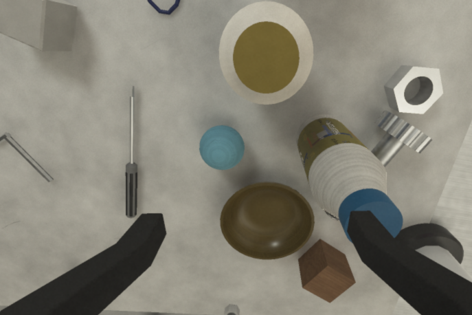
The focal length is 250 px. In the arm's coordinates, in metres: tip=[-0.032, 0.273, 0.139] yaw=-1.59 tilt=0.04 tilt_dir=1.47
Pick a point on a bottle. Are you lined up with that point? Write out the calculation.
Bottle: at (344, 173)
Spot straight below the gripper: (262, 125)
Error right in the picture ≈ 0.051 m
Error up in the picture ≈ 0.003 m
Picture right, in the arm's axes = (cos(yaw), sin(yaw)) = (cos(-1.59), sin(-1.59)) = (-0.019, -1.000)
Picture up, in the arm's axes = (-sin(yaw), cos(yaw)) = (1.000, -0.019)
Move = error right · picture right + error up · picture up = 0.051 · (-0.019, -1.000) + 0.003 · (1.000, -0.019) = (0.002, -0.051) m
Goal = tip + move = (-0.032, 0.273) + (0.002, -0.051) = (-0.030, 0.222) m
Length of the move = √(0.002² + (-0.051)²) = 0.051 m
Lined up (within 0.02 m)? 0.051 ≥ 0.02, so no
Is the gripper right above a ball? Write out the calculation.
Ball: at (222, 147)
Spot straight below the gripper: (262, 125)
Error right in the picture ≈ -0.034 m
Error up in the picture ≈ -0.008 m
Picture right, in the arm's axes = (cos(yaw), sin(yaw)) = (cos(-1.59), sin(-1.59)) = (-0.019, -1.000)
Picture up, in the arm's axes = (-sin(yaw), cos(yaw)) = (1.000, -0.019)
Move = error right · picture right + error up · picture up = -0.034 · (-0.019, -1.000) + (-0.008) · (1.000, -0.019) = (-0.007, 0.034) m
Goal = tip + move = (-0.032, 0.273) + (-0.007, 0.034) = (-0.039, 0.307) m
Length of the move = √((-0.007)² + 0.034²) = 0.035 m
Lined up (within 0.02 m)? 0.035 ≥ 0.02, so no
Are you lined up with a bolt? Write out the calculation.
Bolt: at (394, 144)
Spot straight below the gripper: (262, 125)
Error right in the picture ≈ 0.120 m
Error up in the picture ≈ -0.007 m
Picture right, in the arm's axes = (cos(yaw), sin(yaw)) = (cos(-1.59), sin(-1.59)) = (-0.019, -1.000)
Picture up, in the arm's axes = (-sin(yaw), cos(yaw)) = (1.000, -0.019)
Move = error right · picture right + error up · picture up = 0.120 · (-0.019, -1.000) + (-0.007) · (1.000, -0.019) = (-0.009, -0.120) m
Goal = tip + move = (-0.032, 0.273) + (-0.009, -0.120) = (-0.041, 0.153) m
Length of the move = √((-0.009)² + (-0.120)²) = 0.120 m
Lined up (within 0.02 m)? 0.120 ≥ 0.02, so no
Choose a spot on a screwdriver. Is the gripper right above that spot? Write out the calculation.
Screwdriver: at (131, 166)
Spot straight below the gripper: (262, 125)
Error right in the picture ≈ -0.136 m
Error up in the picture ≈ -0.043 m
Picture right, in the arm's axes = (cos(yaw), sin(yaw)) = (cos(-1.59), sin(-1.59)) = (-0.019, -1.000)
Picture up, in the arm's axes = (-sin(yaw), cos(yaw)) = (1.000, -0.019)
Move = error right · picture right + error up · picture up = -0.136 · (-0.019, -1.000) + (-0.043) · (1.000, -0.019) = (-0.040, 0.137) m
Goal = tip + move = (-0.032, 0.273) + (-0.040, 0.137) = (-0.072, 0.410) m
Length of the move = √((-0.040)² + 0.137²) = 0.143 m
Lined up (within 0.02 m)? 0.143 ≥ 0.02, so no
